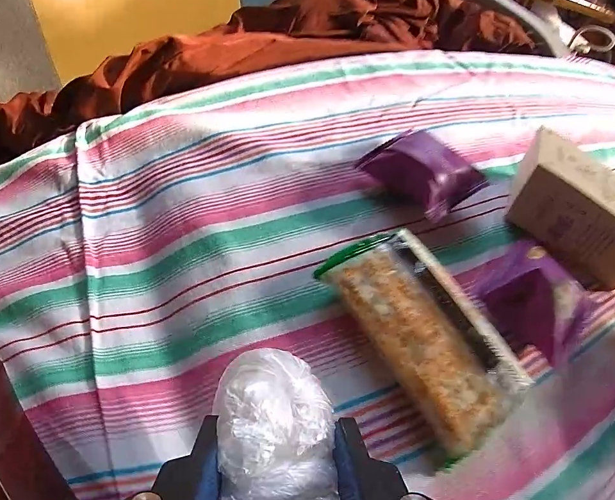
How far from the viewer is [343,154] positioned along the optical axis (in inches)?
9.54

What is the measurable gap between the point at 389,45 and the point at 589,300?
0.958 ft

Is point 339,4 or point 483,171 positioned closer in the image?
point 483,171

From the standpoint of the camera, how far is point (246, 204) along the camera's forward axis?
0.701 ft

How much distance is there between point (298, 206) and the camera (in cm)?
21.6

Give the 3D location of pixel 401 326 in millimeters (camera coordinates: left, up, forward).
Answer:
(-39, -31, 158)

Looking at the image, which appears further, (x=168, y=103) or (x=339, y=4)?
(x=339, y=4)

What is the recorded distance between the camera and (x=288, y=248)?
0.652ft

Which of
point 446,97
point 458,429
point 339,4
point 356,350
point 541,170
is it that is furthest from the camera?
point 339,4

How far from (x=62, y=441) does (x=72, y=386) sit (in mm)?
27

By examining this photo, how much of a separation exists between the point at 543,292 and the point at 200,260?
16.9 centimetres

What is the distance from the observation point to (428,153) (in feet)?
0.68

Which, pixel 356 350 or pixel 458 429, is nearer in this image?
pixel 458 429

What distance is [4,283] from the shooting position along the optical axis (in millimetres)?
180

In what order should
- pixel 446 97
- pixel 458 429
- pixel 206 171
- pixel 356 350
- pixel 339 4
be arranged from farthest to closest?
pixel 339 4, pixel 446 97, pixel 206 171, pixel 356 350, pixel 458 429

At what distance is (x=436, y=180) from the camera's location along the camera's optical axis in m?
0.20

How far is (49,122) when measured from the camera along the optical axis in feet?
0.92

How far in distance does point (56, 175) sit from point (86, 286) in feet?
0.33

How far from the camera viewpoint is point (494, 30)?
492 mm

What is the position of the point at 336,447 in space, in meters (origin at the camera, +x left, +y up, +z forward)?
(-0.009, -0.057, 0.105)

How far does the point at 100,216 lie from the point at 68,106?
0.480ft

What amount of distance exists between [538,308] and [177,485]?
16.8 centimetres

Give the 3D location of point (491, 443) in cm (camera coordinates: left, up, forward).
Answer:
(-8.5, -8.2, 14.7)
